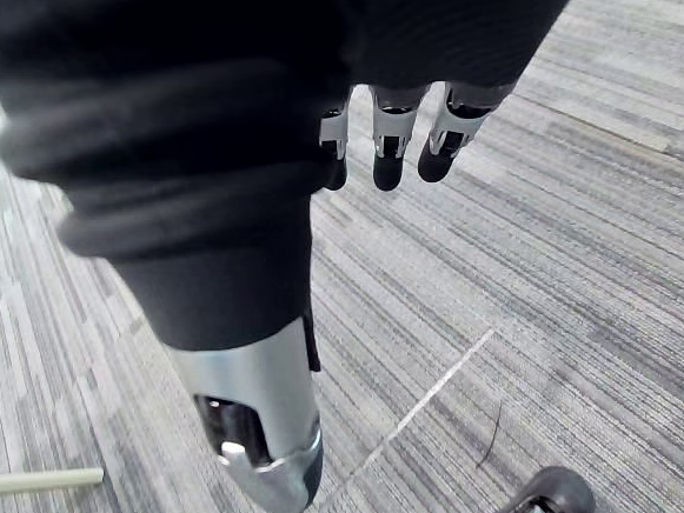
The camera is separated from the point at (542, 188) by 538 millimeters.
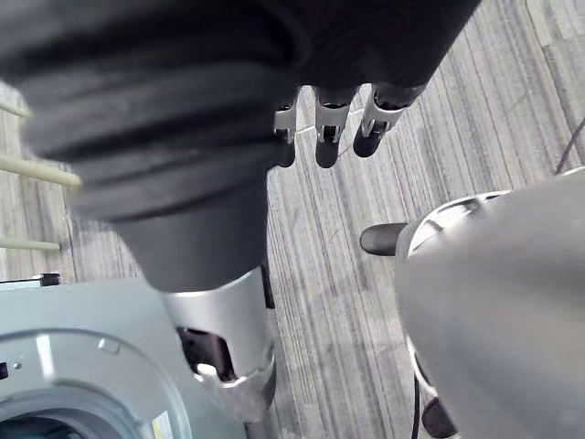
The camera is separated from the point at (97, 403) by 357 millimeters.
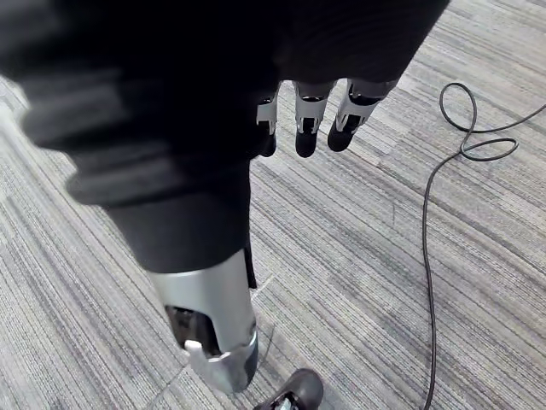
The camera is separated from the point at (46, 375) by 457 millimeters.
